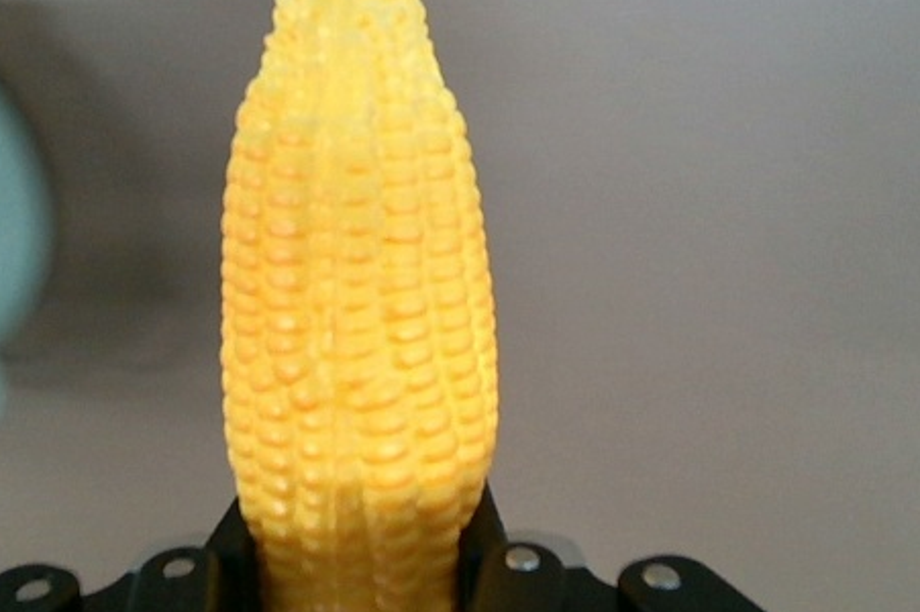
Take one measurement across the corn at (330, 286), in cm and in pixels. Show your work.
True span ≈ 4.2 cm
Edges: (222, 291), (489, 281)
Span in pixels = √((489 − 222)² + (291 − 281)²) = 267 px
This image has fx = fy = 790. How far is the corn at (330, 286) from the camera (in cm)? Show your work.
Depth = focal length × true span ÷ span in pixels = 790 × 4.2 ÷ 267 = 12.4 cm
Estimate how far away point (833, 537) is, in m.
0.520
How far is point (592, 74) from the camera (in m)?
0.432
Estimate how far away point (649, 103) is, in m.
0.435
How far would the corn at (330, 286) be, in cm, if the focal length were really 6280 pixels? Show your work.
Depth = focal length × true span ÷ span in pixels = 6280 × 4.2 ÷ 267 = 98.8 cm
